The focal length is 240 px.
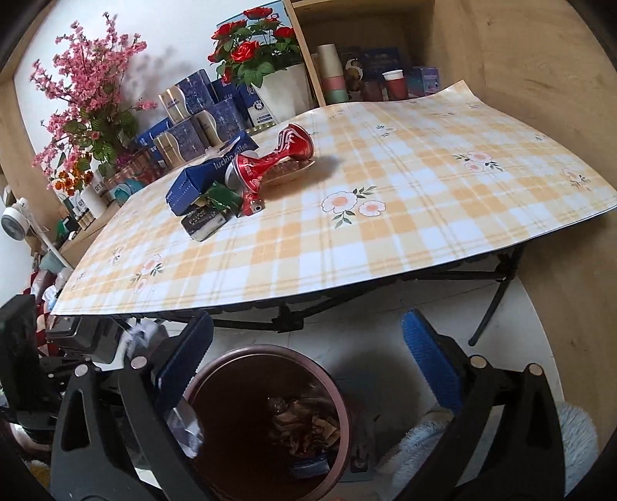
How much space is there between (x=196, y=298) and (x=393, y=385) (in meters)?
0.54

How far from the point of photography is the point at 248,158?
0.25 meters

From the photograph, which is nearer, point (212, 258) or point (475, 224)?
point (475, 224)

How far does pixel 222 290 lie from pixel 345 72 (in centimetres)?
81.7

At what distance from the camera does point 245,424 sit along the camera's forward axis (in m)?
0.37

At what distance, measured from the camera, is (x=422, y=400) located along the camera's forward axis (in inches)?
17.71

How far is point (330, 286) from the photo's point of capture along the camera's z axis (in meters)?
0.18

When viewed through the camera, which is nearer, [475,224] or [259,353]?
[475,224]

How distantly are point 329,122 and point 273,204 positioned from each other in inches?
13.39

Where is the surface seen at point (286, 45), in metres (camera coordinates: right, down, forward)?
(-0.061, -0.541, 0.463)

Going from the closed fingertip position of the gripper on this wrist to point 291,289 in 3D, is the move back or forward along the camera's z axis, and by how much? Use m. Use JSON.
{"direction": "forward", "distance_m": 0.055}

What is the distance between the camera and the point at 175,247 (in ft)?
0.95

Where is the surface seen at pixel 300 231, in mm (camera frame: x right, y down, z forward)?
(-8, -15, 234)

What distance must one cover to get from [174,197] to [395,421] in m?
0.66

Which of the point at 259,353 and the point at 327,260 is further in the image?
the point at 259,353

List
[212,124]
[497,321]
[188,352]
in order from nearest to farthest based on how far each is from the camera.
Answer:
[188,352] → [497,321] → [212,124]

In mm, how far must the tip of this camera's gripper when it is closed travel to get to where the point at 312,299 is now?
53

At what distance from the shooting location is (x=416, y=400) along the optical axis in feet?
1.49

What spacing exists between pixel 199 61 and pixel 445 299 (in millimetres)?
1320

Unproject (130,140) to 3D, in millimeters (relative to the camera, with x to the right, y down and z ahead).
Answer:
(-934, -559, 887)

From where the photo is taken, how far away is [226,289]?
205 mm

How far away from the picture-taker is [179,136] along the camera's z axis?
2.532ft

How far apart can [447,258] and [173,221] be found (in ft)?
1.29

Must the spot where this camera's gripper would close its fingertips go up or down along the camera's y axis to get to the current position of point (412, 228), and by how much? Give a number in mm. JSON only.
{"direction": "up", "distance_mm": 53}

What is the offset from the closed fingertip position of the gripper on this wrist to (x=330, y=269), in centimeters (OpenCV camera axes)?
(1.6, -1.8, 5.8)

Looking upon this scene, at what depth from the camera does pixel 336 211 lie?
0.24 metres

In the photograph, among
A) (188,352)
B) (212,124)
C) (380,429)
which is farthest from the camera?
(212,124)
